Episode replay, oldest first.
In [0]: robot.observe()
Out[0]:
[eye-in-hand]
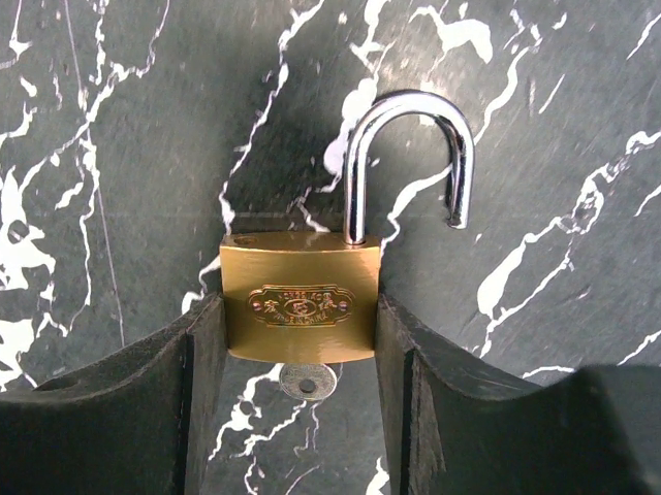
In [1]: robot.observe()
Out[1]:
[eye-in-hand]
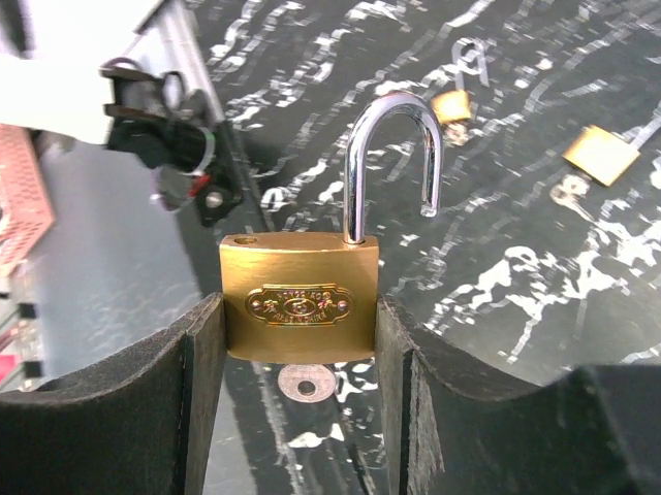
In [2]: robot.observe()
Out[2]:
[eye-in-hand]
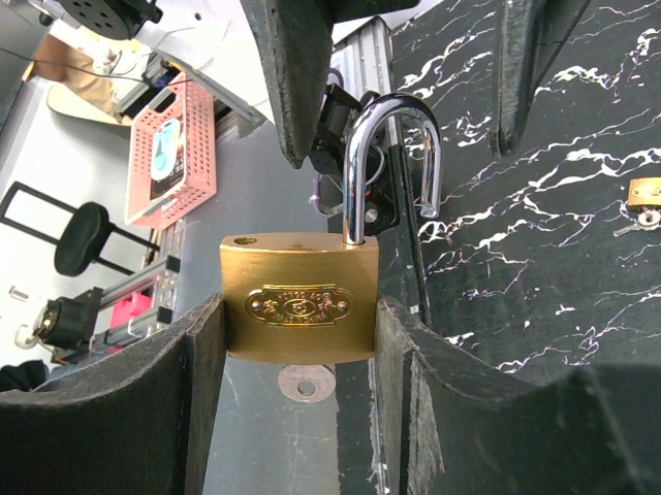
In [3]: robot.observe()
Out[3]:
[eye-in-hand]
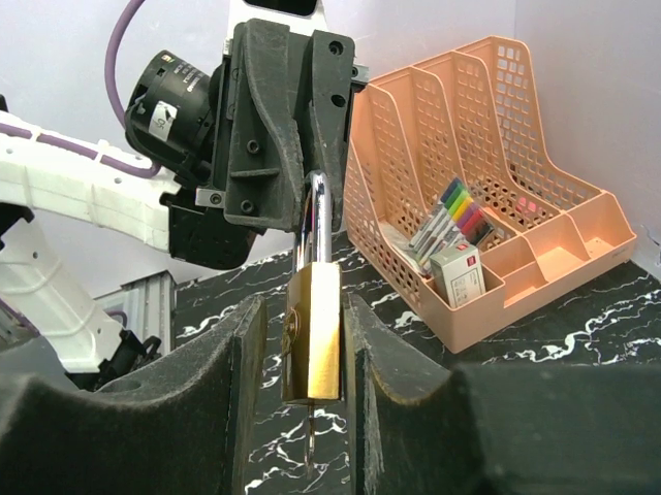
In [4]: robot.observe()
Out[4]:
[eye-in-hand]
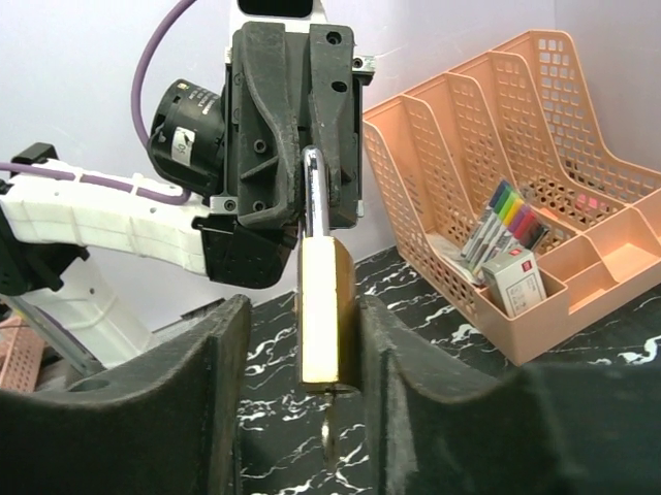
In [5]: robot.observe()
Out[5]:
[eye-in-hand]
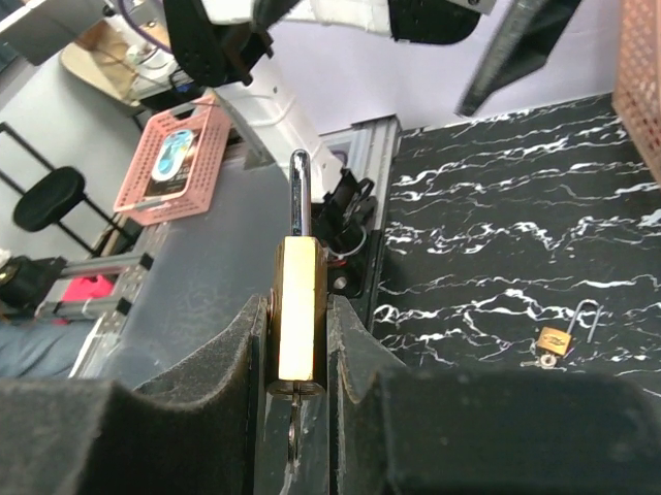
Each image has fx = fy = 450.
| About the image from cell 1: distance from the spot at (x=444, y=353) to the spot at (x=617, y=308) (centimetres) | 29.0 |
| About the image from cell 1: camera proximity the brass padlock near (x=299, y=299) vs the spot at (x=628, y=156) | brass padlock near (x=299, y=299) |
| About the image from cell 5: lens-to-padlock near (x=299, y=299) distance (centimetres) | 11.8 |
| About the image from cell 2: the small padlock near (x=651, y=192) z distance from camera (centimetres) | 38.4 |
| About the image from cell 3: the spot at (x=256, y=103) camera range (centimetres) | 19.8 |
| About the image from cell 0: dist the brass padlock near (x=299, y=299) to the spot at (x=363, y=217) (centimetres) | 3.2 |
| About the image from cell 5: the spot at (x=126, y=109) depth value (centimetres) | 264.1 |
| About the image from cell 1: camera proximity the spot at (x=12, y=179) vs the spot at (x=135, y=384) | spot at (x=135, y=384) |
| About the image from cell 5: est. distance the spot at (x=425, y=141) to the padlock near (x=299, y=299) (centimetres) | 73.6 |
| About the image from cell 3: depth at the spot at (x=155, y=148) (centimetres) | 30.8 |
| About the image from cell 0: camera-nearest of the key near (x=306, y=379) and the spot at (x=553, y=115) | spot at (x=553, y=115) |
